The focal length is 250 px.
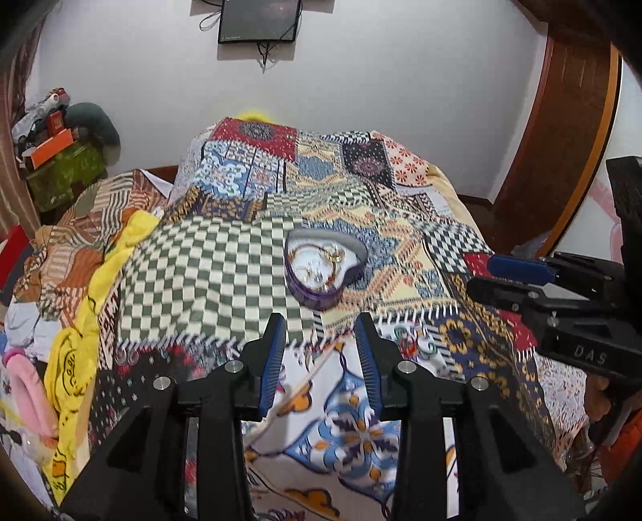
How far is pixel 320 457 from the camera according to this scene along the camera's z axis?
0.128 m

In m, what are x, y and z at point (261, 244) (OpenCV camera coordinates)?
(-0.076, -0.018, 0.308)

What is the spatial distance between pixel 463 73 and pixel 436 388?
187.0cm

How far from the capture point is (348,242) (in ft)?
1.013

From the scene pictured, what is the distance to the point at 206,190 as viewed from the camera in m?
0.424

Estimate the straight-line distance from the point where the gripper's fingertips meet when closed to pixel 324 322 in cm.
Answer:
12.9

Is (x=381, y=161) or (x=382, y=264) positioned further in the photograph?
(x=381, y=161)

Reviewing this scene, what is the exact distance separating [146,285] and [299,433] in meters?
0.233

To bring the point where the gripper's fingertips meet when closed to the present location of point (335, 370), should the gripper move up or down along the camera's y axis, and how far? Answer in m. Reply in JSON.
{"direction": "down", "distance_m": 0.061}

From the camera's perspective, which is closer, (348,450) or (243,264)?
(348,450)

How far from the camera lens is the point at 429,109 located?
50.89 inches

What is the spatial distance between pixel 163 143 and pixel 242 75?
62.9 cm

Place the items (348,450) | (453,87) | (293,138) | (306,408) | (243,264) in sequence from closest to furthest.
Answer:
(348,450), (306,408), (243,264), (293,138), (453,87)

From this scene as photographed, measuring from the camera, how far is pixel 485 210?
1850mm

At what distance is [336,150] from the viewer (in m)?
0.714

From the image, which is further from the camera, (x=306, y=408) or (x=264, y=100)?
(x=264, y=100)

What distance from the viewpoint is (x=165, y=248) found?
0.266 m

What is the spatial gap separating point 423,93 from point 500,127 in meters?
0.820

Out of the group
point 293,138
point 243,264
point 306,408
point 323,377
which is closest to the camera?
point 306,408

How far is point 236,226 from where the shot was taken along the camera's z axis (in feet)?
1.058

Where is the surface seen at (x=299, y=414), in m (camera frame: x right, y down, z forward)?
(-0.018, 0.124, 0.166)

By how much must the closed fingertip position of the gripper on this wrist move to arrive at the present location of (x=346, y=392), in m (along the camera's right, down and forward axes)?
(0.020, 0.071, 0.042)

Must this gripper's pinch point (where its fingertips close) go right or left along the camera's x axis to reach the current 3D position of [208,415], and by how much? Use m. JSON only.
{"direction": "left", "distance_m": 0.031}

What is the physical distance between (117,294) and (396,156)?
0.782m

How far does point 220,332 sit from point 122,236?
37.7 centimetres

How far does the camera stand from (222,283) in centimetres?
26.3

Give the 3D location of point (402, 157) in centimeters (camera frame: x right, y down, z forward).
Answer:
(25.5, -32.0, 70.5)
